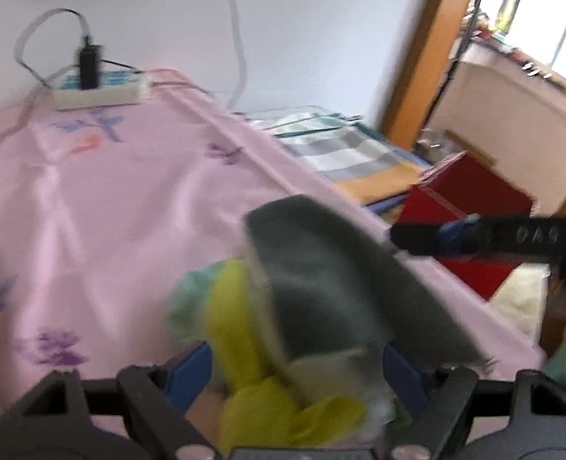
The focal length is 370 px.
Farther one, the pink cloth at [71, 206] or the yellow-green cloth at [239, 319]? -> the pink cloth
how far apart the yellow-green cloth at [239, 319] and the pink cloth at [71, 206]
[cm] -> Best guess: 24 centimetres.
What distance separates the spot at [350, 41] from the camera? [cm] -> 101 centimetres, roughly.
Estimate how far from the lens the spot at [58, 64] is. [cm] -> Looks like 51 centimetres.
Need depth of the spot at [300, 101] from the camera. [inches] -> Close to 41 inches.
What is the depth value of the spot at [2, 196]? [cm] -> It's about 33 centimetres away.
